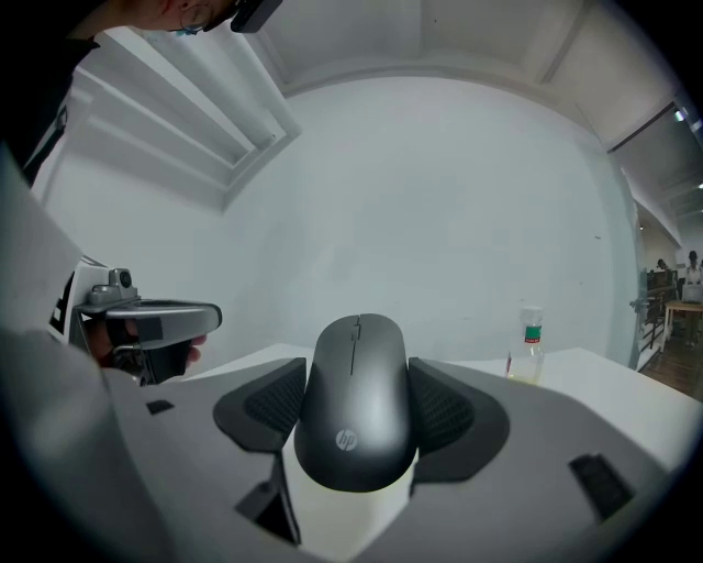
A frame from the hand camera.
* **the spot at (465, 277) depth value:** 560 mm
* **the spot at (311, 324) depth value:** 680 mm
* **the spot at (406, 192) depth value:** 604 mm
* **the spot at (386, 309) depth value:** 623 mm
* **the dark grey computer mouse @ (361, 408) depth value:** 63 mm
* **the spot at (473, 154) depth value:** 538 mm
